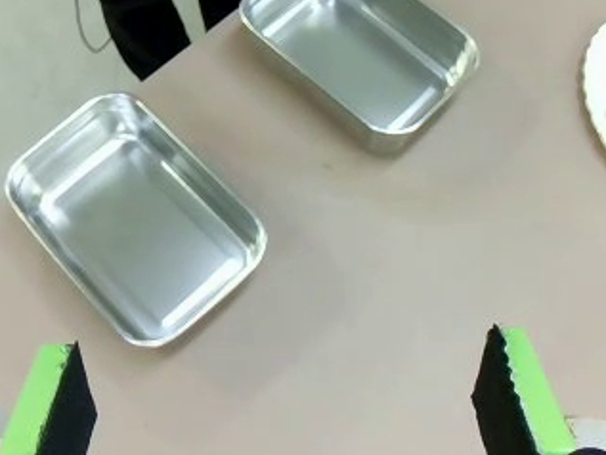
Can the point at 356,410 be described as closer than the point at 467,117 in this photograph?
Yes

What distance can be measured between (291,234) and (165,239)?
0.326 ft

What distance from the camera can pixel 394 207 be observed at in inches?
21.95

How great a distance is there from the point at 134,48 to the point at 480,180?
94.4cm

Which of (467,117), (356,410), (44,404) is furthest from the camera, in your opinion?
(467,117)

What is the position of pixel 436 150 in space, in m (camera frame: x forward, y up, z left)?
(0.578, 0.064, -0.114)

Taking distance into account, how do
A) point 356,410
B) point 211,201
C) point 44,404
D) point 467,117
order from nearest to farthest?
point 44,404, point 356,410, point 211,201, point 467,117

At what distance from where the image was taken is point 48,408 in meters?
0.117

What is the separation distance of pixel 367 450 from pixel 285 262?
0.513ft

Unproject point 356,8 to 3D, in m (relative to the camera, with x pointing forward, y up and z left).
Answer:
(0.614, 0.200, -0.051)

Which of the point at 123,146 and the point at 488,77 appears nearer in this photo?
the point at 123,146

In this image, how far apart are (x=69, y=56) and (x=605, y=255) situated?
145.5 centimetres

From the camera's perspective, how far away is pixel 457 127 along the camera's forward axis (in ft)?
1.922

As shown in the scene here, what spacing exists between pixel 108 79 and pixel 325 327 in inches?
50.68

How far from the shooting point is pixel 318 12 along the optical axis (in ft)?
2.011

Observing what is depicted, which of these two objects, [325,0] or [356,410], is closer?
[356,410]

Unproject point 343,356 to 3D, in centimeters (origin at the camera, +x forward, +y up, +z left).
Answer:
(51.5, -9.7, -3.1)

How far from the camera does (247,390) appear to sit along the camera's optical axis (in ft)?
1.650

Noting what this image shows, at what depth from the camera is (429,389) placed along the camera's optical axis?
0.509m

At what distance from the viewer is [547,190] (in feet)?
1.870

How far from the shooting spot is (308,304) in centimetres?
52.7

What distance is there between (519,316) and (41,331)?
373mm

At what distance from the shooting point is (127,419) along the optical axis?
1.605 ft
